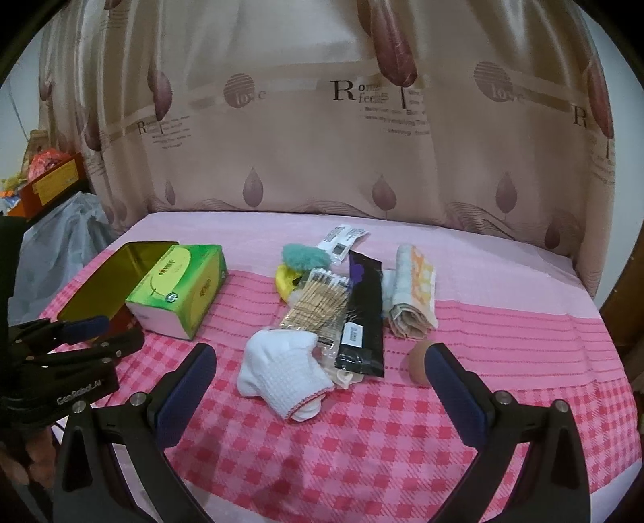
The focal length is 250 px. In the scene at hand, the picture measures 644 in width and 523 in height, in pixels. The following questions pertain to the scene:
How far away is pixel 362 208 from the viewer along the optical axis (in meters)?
0.489

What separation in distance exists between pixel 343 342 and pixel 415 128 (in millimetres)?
340

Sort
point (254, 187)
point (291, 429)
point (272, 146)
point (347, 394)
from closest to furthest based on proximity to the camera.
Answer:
point (291, 429)
point (347, 394)
point (272, 146)
point (254, 187)

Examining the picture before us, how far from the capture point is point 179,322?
9.90 inches

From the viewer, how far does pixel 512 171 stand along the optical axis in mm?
347

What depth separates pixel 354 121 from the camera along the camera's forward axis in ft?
1.257

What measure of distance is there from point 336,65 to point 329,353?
44.9 centimetres

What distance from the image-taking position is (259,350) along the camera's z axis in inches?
8.46

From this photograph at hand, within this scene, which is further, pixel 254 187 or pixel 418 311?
pixel 254 187

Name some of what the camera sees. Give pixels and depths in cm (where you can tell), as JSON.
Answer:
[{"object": "white label", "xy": [342, 237], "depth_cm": 41.8}, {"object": "black sachet", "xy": [362, 318], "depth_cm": 25.2}, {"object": "yellow pouch", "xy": [286, 280], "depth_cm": 32.2}, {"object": "open gold-lined tin", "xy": [101, 278]}, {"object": "brown sponge egg", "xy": [419, 362]}, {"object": "green tissue pack", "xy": [181, 290], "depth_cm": 26.2}]

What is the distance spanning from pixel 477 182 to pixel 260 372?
0.478 m

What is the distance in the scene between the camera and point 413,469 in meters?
0.153

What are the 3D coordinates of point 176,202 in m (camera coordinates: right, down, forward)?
(-0.420, -0.205, 0.612)

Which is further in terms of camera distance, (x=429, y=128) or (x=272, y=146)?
(x=272, y=146)

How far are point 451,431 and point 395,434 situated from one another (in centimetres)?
5.6

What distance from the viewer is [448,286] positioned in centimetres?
33.3

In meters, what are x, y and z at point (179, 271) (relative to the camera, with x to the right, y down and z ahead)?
(-0.185, -0.003, 0.286)

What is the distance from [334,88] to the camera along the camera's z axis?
1.155ft
